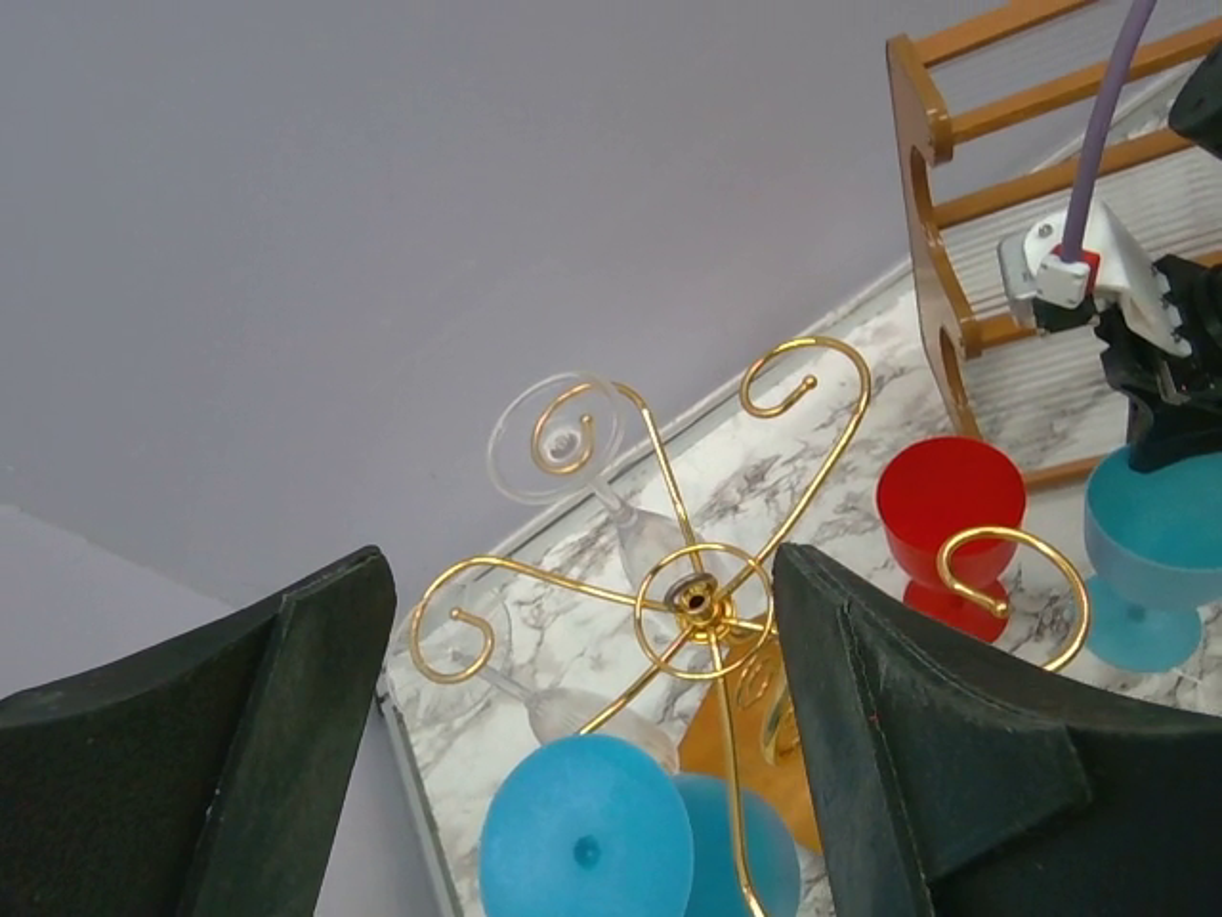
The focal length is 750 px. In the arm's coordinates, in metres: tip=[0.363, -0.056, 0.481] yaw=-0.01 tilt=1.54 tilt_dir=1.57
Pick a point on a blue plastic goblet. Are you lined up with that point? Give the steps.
Blue plastic goblet: pixel (1152, 524)
Going straight down, the gripper lands at: (874, 896)
Error right in the image ≈ 0.207 m
Error up in the image ≈ 0.157 m
Image right, in the arm's axes = (cos(yaw), sin(yaw)) = (cos(-0.01), sin(-0.01)) = (1.000, -0.010)
Image up, in the arm's axes = (-sin(yaw), cos(yaw)) = (0.010, 1.000)
Move = error right * image right + error up * image up = 0.207 * (1.000, -0.010) + 0.157 * (0.010, 1.000) = (0.209, 0.155) m
Goal = tip + move = (0.363, -0.056) + (0.209, 0.155) = (0.572, 0.099) m
Length of the move = sqrt(0.209^2 + 0.155^2) = 0.260 m
Lined up (within 0.02 m)? 0.260 >= 0.02, so no
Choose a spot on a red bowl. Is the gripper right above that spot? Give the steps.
Red bowl: pixel (948, 486)
Going straight down, the gripper lands at: (874, 896)
Error right in the image ≈ 0.105 m
Error up in the image ≈ 0.191 m
Image right, in the arm's axes = (cos(yaw), sin(yaw)) = (cos(-0.01), sin(-0.01)) = (1.000, -0.010)
Image up, in the arm's axes = (-sin(yaw), cos(yaw)) = (0.010, 1.000)
Move = error right * image right + error up * image up = 0.105 * (1.000, -0.010) + 0.191 * (0.010, 1.000) = (0.107, 0.190) m
Goal = tip + move = (0.363, -0.056) + (0.107, 0.190) = (0.470, 0.134) m
Length of the move = sqrt(0.107^2 + 0.190^2) = 0.218 m
Lined up (within 0.02 m)? 0.218 >= 0.02, so no
